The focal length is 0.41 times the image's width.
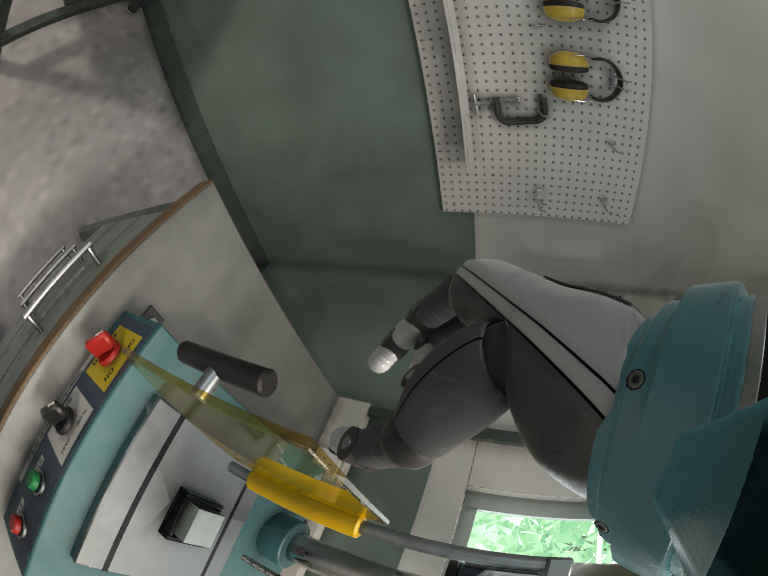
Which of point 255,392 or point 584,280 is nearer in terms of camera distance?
point 255,392

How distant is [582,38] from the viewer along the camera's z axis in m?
0.483

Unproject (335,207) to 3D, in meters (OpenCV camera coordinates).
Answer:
(-0.183, -0.304, 1.158)

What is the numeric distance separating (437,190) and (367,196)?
9.95 inches

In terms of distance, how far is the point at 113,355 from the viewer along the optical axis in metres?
0.233

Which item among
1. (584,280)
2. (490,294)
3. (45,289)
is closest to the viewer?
(490,294)

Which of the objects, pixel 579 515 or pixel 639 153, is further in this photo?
pixel 639 153

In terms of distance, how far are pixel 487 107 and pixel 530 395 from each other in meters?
0.857

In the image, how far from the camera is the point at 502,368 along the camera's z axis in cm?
7.7

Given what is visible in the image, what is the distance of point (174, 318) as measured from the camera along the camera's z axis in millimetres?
379

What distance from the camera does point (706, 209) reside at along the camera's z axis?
612mm

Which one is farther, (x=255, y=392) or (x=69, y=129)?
(x=69, y=129)

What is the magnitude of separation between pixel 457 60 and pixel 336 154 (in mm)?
533

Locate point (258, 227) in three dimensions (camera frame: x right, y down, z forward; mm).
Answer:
(-587, -283, 1382)

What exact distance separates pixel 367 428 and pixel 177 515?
1.004ft

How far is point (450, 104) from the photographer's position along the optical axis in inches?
29.21

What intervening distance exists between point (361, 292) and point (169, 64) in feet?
4.191

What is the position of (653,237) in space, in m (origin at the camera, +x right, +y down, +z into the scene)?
(0.895, -0.168, 0.772)

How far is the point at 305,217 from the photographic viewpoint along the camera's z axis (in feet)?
4.080

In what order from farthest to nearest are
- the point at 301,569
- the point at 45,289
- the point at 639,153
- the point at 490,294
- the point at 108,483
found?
the point at 639,153, the point at 301,569, the point at 45,289, the point at 108,483, the point at 490,294

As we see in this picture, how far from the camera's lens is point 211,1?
0.641m

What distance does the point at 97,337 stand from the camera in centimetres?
22.2

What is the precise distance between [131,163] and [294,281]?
88.5 cm
